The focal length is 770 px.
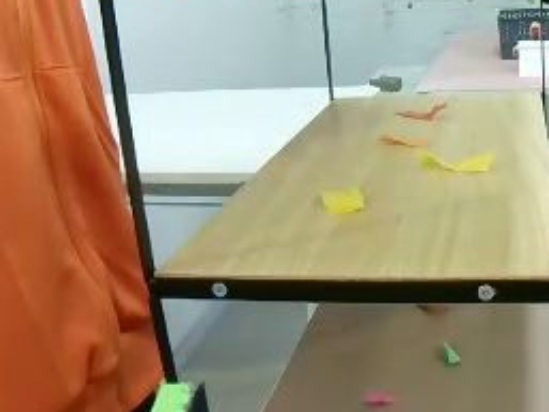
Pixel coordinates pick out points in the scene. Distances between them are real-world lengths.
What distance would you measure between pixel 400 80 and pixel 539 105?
206.7 centimetres

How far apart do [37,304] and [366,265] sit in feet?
0.972

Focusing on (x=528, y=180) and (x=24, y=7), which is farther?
(x=24, y=7)

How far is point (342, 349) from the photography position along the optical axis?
0.602 m

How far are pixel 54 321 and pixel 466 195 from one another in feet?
1.077

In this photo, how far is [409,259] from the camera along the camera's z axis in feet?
1.190

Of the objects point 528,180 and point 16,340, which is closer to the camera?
point 528,180

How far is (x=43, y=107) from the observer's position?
22.98 inches

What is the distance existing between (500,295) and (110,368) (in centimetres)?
38.4

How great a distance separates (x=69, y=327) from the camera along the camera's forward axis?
586 mm

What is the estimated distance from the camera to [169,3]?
241.0 centimetres

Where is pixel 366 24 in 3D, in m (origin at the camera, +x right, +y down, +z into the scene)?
(0.421, -0.852, 3.524)

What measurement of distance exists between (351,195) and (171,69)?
2.081 metres

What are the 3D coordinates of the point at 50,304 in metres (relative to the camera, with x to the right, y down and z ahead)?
(-0.172, 0.074, 0.569)

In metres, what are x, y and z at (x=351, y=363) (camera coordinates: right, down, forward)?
(0.058, 0.122, 0.582)

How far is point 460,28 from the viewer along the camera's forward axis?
343.1 cm

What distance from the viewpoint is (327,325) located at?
645mm

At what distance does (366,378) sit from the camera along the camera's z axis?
558mm

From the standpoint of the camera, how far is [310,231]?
41.0 cm

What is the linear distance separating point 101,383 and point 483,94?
414 millimetres
